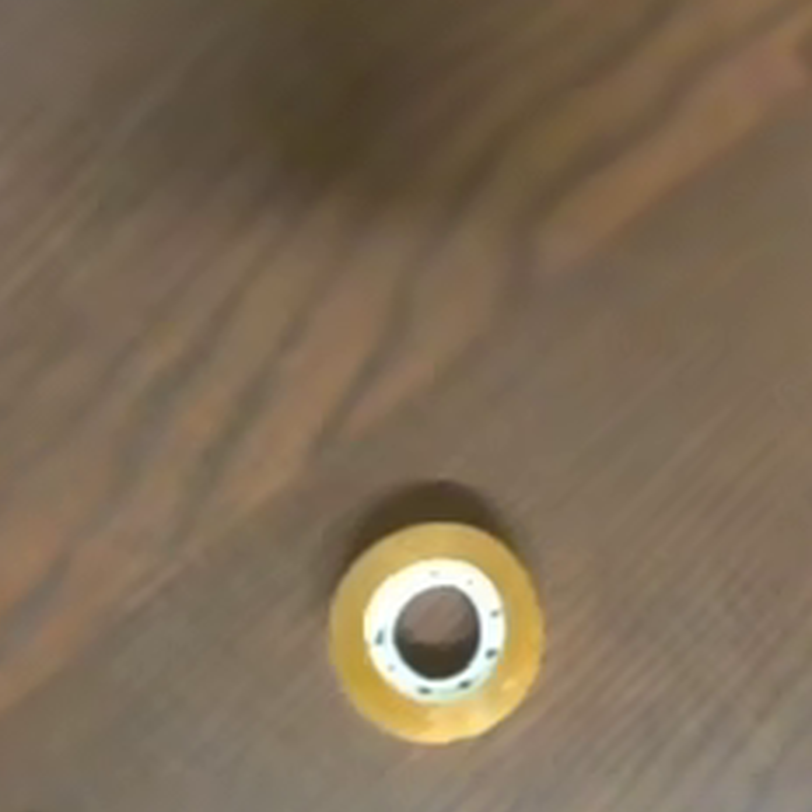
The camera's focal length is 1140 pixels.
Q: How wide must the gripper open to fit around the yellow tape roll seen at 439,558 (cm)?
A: 5.4 centimeters
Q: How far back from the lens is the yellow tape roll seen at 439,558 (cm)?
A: 29.3 centimeters
